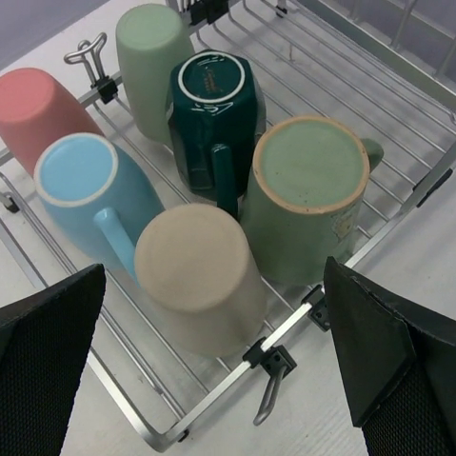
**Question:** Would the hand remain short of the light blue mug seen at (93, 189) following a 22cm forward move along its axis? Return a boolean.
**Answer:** false

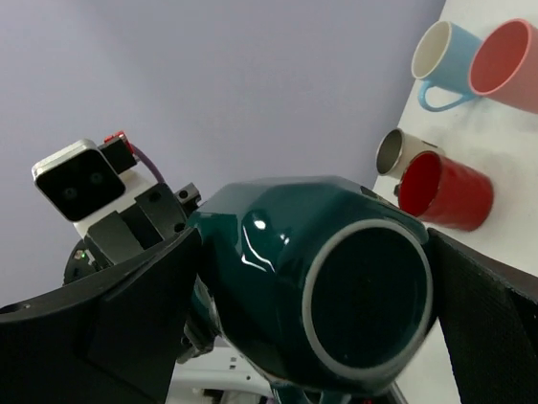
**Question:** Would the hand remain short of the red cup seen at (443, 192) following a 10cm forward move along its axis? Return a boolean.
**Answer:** true

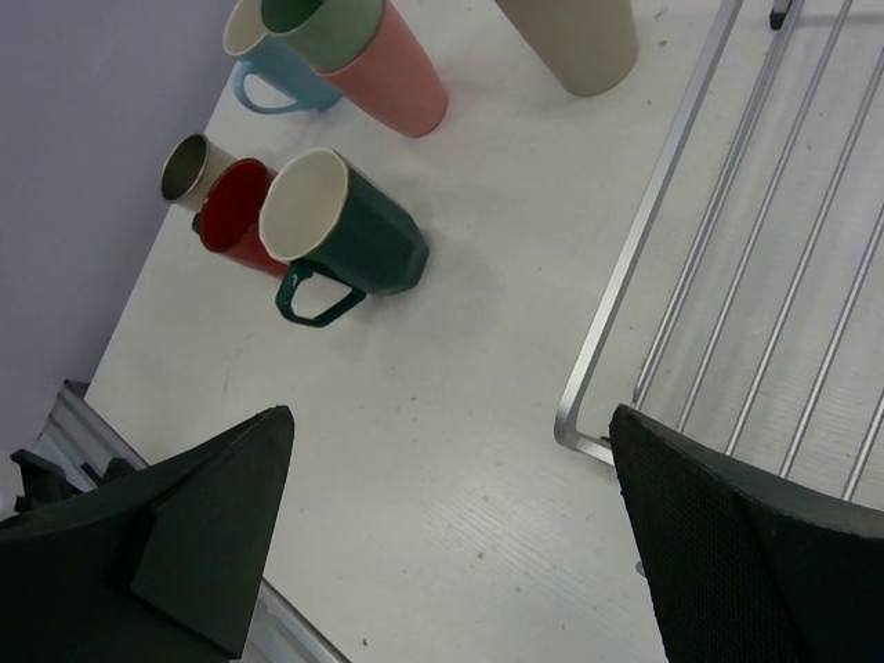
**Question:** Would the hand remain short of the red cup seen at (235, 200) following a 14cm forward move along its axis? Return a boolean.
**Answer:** true

